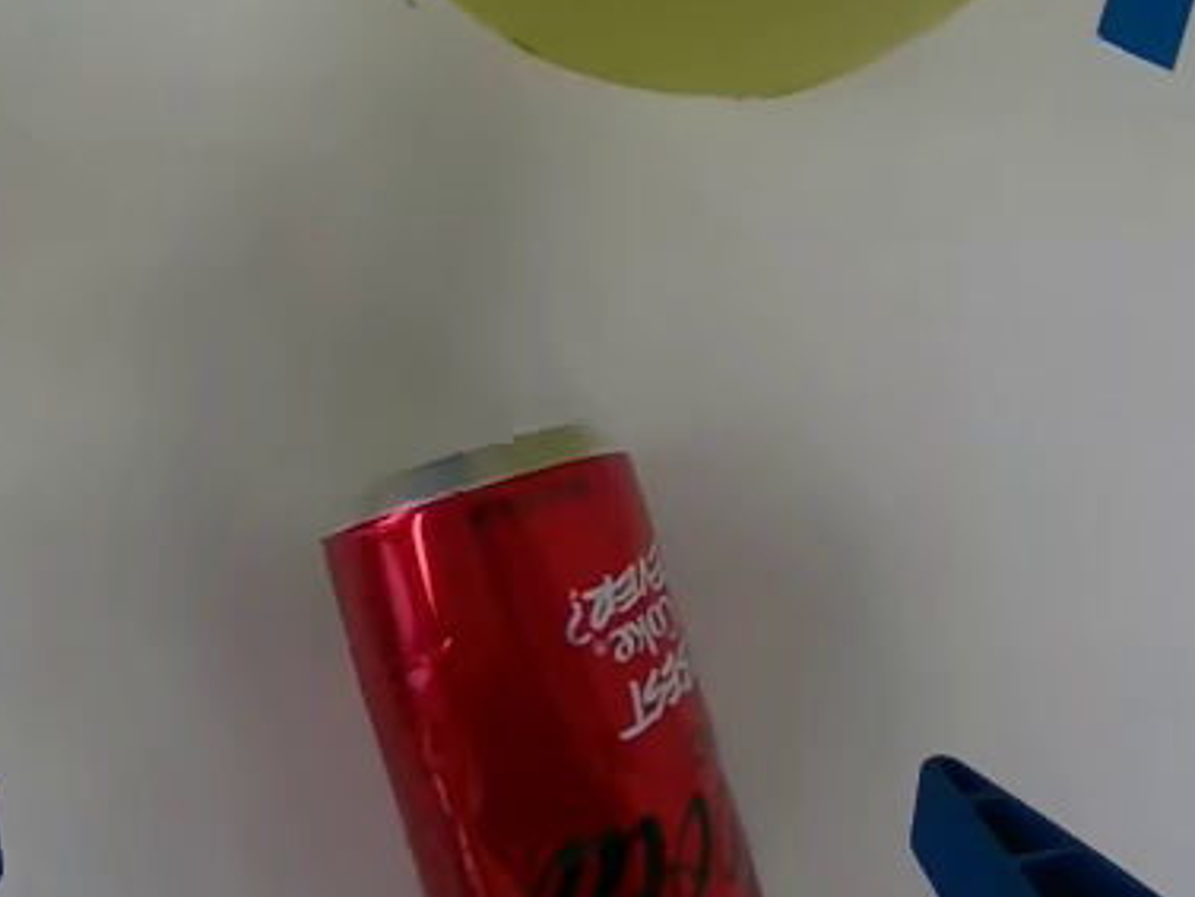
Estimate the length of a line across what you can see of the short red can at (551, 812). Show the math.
True span ≈ 4.9 cm
Endpoints: (415, 854), (721, 762)
Span in pixels = √((721 − 415)² + (854 − 762)²) = 320 px
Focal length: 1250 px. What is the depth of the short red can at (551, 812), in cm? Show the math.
Distance from the camera = focal length × true span ÷ span in pixels = 1250 × 4.9 ÷ 320 = 19.1 cm
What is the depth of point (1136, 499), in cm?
25.1
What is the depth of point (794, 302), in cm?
24.7
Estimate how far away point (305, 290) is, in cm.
23.5
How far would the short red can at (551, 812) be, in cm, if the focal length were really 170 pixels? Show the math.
Distance from the camera = focal length × true span ÷ span in pixels = 170 × 4.9 ÷ 320 = 2.6 cm
